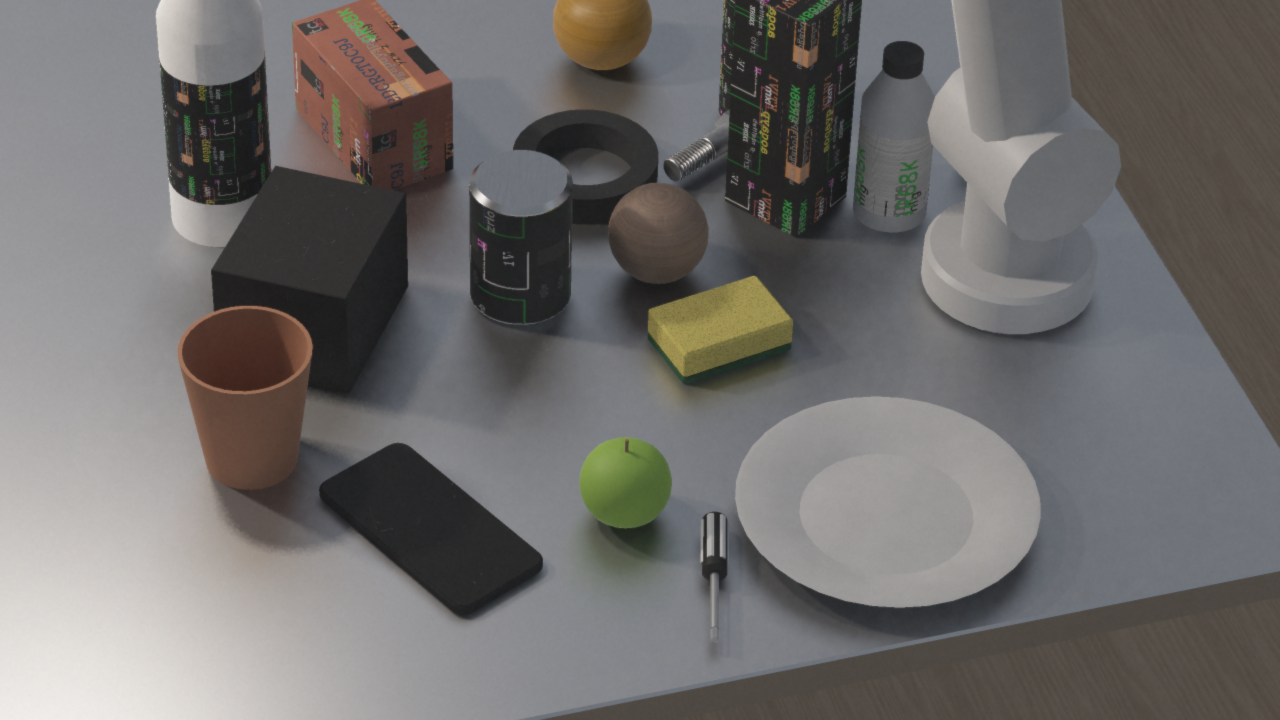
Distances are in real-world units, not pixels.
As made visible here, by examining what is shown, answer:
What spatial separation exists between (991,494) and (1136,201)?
4.626 ft

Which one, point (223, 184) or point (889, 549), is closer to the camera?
point (889, 549)

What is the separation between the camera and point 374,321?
8.503 ft

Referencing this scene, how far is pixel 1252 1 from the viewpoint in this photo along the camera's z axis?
4.130m

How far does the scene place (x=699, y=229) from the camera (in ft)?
8.640

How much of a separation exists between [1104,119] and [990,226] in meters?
1.384

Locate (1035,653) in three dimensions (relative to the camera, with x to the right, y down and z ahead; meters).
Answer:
(0.365, 0.271, 3.344)

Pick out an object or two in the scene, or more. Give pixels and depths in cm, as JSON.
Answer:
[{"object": "plate", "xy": [888, 502], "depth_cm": 249.4}, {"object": "cup", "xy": [247, 392], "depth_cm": 241.8}]

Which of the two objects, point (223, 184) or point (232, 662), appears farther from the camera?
point (223, 184)

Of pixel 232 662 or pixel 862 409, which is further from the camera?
pixel 862 409

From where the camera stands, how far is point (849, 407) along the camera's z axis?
8.359ft

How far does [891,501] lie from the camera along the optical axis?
2.495m

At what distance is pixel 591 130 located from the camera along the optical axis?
277.8 cm

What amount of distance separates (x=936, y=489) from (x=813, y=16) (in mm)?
356

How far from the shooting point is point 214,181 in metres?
2.647

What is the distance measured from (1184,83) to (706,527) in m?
1.705

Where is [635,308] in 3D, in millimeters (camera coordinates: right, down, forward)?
(-3, -38, 2648)

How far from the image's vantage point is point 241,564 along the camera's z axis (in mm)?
2438
